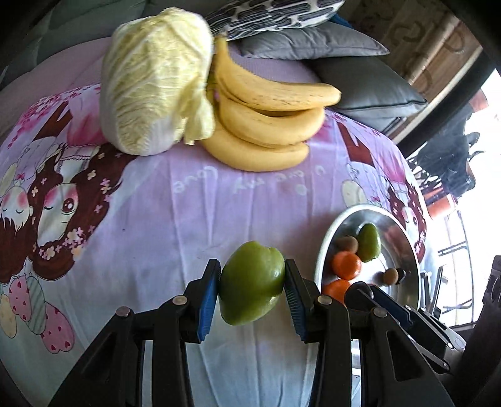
[request] I'm about to grab the green fruit at (x=251, y=283). How wide is it? Tell me briefly.
[reply] Around 3.6 cm, I'd say.
[request] Estimate depth: the cartoon-print cloth. Answer in a sentence.
[reply] Its depth is about 15.8 cm.
[request] Please determine how far apart the green fruit at (x=251, y=283) and the cartoon-print cloth at (x=101, y=229) are. Tell me briefly.
[reply] Somewhere around 17.0 cm.
[request] how far away is the green fruit at (x=251, y=283) from the camera in this shot
Answer in a sentence.
[reply] I'd say 9.5 cm.
